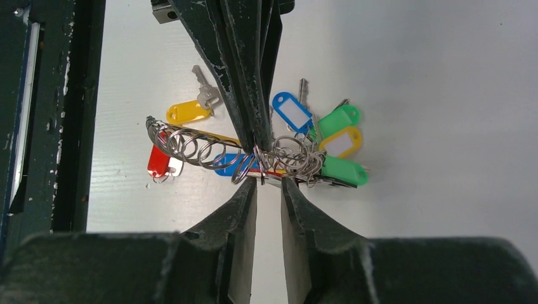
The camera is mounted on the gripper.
Operator: If the photo were mistakenly rotated 180 degrees and then flipped top-to-bottom, which side of centre would the red tag at <159, 171> be on, right or left?
Robot: right
Operator: To approach the red tag at <159, 171> from the side away from the yellow-tagged key at <342, 142>, do I come in from the left or right, in the camera view?
Robot: left
Operator: If the robot must leave behind whichever item appears nearer the top of the photo, which of the blue tag at <294, 113> or the red tag at <159, 171> does it take?
Robot: the red tag
Operator: Nudging the yellow-tagged key at <342, 142> sideways with fingers on its left side in the camera's view: toward the gripper or away from the gripper?
Robot: away from the gripper
